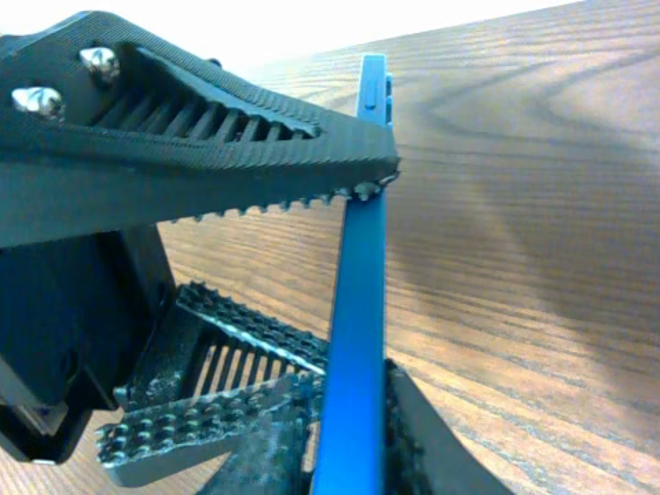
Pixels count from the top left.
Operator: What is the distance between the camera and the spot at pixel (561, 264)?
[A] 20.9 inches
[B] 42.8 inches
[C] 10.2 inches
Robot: [C] 10.2 inches
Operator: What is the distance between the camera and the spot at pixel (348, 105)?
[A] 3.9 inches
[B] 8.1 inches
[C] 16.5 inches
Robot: [C] 16.5 inches
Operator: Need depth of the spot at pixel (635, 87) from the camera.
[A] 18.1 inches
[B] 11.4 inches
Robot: [B] 11.4 inches
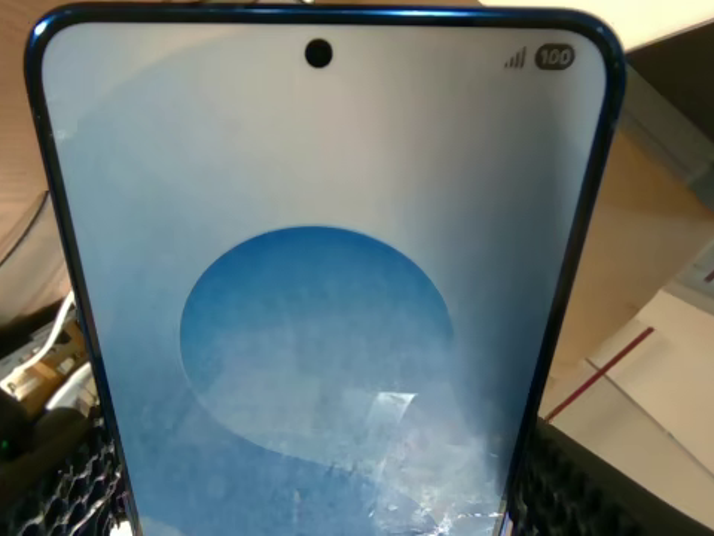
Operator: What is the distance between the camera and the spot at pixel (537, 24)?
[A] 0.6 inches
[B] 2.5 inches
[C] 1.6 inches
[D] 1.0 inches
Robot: [B] 2.5 inches
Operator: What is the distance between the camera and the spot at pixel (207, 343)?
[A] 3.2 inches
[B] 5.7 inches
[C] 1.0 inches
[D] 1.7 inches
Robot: [A] 3.2 inches
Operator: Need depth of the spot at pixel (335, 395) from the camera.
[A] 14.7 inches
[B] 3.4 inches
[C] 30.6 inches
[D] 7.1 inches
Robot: [B] 3.4 inches
